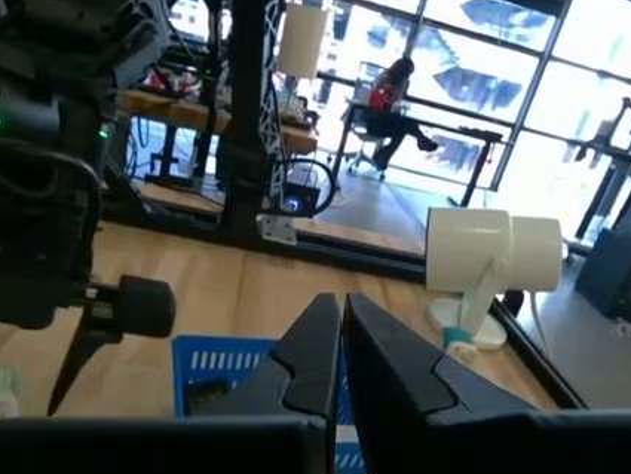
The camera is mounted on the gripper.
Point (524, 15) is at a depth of 392.8 cm.
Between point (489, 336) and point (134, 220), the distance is 48.7 cm.
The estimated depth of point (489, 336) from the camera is 60.1 cm.
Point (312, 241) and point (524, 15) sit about 404.9 cm from each other.
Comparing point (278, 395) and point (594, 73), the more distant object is point (594, 73).
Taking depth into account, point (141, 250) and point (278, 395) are 57.6 cm apart.
